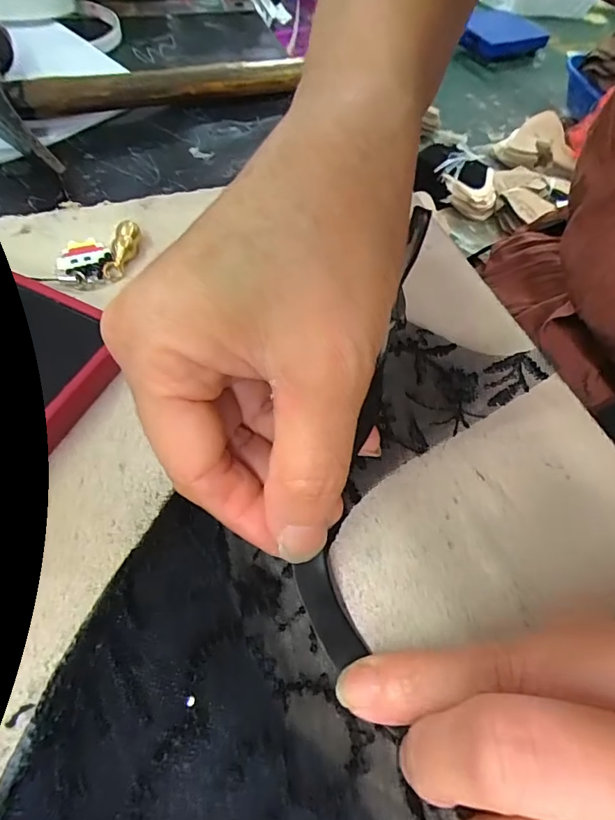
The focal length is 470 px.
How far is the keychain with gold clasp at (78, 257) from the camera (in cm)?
19.9
